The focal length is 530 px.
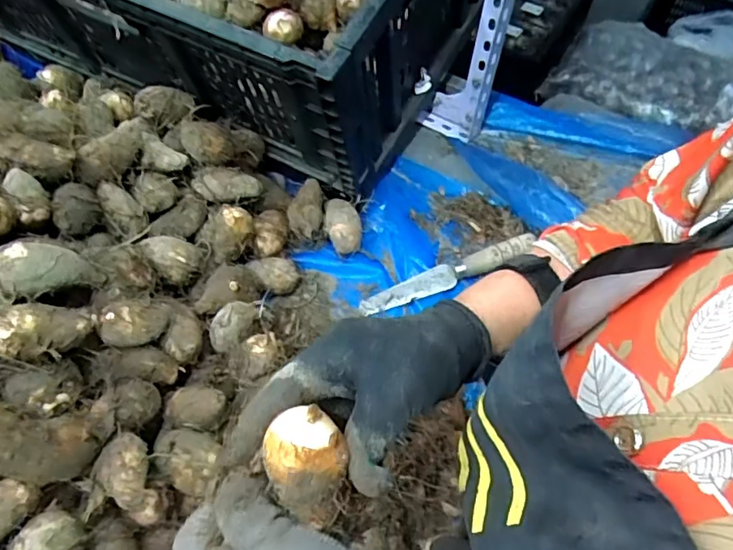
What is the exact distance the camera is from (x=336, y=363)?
0.933ft

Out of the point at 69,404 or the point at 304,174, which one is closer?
the point at 69,404

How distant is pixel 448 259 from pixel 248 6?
363 millimetres

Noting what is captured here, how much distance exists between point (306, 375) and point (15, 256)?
0.885 feet

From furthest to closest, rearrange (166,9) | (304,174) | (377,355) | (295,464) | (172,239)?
(304,174) → (172,239) → (166,9) → (377,355) → (295,464)

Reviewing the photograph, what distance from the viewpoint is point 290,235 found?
585 millimetres

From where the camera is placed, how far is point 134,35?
555 mm

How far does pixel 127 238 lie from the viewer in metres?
0.523

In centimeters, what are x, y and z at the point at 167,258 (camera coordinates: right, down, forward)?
(-19.1, -1.6, 50.8)

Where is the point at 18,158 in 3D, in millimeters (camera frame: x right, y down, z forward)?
(-327, -109, 497)

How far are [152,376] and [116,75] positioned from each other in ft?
1.503

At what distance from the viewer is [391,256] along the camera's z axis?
592mm

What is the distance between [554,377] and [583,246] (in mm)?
169

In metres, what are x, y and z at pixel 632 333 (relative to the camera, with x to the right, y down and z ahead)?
(0.122, 0.027, 0.243)

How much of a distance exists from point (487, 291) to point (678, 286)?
0.380 ft

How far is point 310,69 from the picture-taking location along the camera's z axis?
0.434m

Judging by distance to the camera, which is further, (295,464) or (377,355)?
(377,355)

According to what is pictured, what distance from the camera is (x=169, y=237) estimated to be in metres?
0.527

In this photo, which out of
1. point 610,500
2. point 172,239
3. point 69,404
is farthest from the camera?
point 172,239

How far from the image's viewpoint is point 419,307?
555 mm

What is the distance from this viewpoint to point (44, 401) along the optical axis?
38.5cm

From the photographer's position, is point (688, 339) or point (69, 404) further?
point (69, 404)

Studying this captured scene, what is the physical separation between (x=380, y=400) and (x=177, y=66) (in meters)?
0.463
